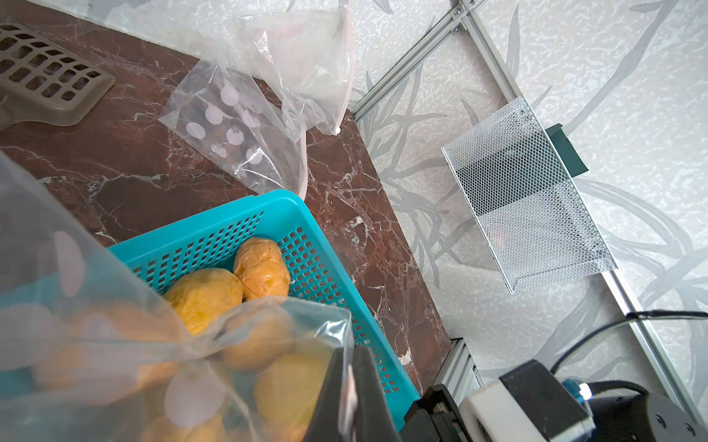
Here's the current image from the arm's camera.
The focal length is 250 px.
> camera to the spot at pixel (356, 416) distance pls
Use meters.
Close to 0.070 meters.
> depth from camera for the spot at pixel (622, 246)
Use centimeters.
Depth: 50.9 centimeters.
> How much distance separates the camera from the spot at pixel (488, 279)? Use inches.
Maybe 26.1 inches.
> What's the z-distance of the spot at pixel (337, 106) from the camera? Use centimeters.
It's about 56.7 centimeters away.
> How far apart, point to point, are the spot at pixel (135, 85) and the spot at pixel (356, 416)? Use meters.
Around 0.456 meters, point to point.
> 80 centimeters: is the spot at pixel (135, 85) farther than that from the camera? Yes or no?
No.
